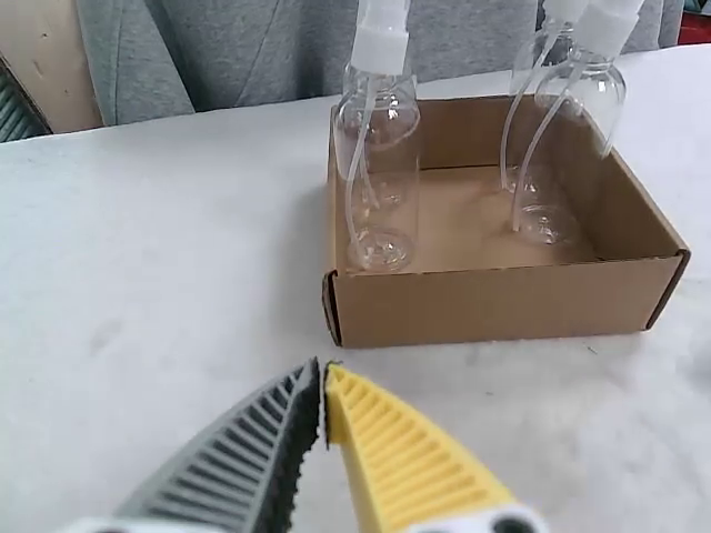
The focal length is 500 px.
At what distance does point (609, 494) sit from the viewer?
21.5 cm

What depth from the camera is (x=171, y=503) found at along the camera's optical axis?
0.082 meters

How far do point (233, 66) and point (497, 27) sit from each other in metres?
0.262

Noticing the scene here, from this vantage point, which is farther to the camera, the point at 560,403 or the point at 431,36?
the point at 431,36

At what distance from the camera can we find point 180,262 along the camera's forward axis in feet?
1.148

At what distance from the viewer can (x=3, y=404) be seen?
0.279 m

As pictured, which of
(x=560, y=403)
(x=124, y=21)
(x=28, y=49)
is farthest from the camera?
(x=28, y=49)

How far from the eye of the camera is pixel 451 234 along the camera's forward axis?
1.166 feet

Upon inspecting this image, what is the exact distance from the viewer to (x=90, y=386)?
281 mm

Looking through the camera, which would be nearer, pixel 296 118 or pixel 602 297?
pixel 602 297

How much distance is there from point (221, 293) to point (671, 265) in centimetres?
25.3

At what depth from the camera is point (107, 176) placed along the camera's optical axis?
0.439m

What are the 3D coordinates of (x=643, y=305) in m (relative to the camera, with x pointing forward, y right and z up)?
(0.259, 0.147, -0.020)

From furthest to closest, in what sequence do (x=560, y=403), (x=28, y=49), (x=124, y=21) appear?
(x=28, y=49) → (x=124, y=21) → (x=560, y=403)

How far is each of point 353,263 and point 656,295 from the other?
16.5 cm

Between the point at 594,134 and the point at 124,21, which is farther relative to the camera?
the point at 124,21

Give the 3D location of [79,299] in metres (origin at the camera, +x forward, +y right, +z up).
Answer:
(0.332, -0.183, -0.021)

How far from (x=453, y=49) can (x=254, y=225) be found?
28.1 cm

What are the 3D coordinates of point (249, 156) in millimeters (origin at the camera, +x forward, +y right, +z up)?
(448, -97, 99)

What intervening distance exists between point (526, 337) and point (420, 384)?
0.065 metres

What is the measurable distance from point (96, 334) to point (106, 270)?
0.195ft

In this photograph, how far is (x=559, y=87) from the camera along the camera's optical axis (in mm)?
281

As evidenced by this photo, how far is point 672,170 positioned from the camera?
0.382 meters
